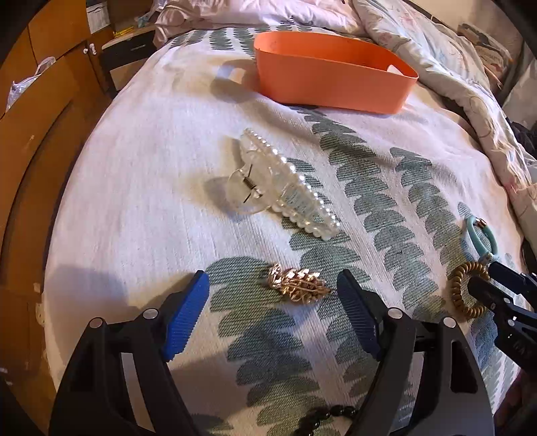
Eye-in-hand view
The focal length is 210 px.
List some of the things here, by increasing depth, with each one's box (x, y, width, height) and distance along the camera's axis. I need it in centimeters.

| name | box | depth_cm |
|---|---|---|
| gold hair clip | [267, 263, 65, 41] | 12.2 |
| clear pearl claw clip | [226, 128, 115, 112] | 12.6 |
| white floral blanket | [44, 26, 478, 410] | 12.9 |
| orange plastic bin | [254, 32, 164, 82] | 16.1 |

